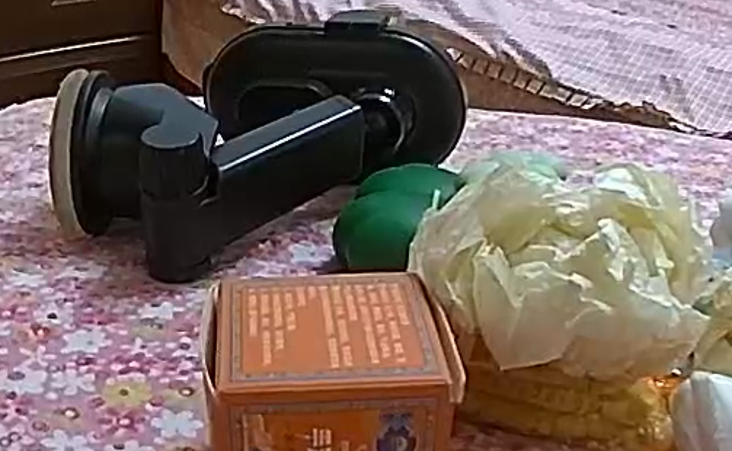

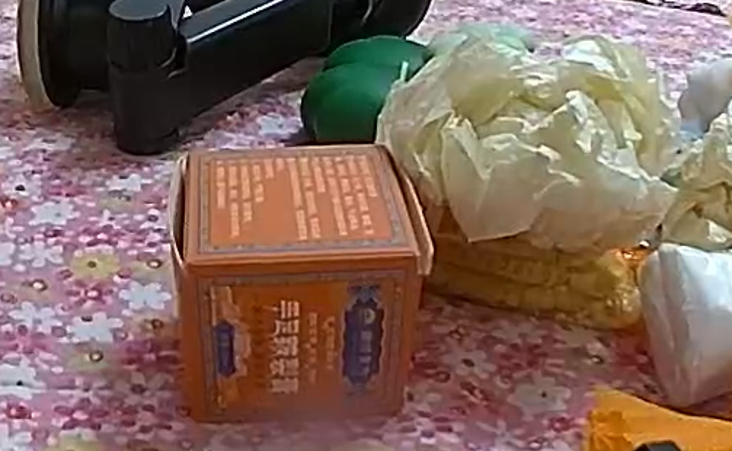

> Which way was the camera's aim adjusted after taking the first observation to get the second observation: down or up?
down
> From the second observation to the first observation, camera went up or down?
up
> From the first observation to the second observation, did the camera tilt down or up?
down
